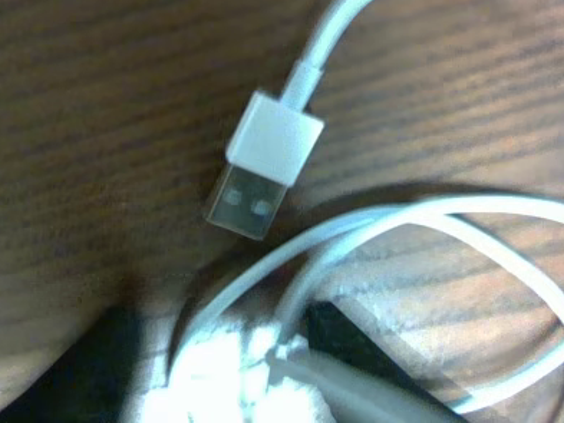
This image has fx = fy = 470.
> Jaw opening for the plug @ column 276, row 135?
0.014 m.
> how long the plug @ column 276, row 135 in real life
0.026 m.
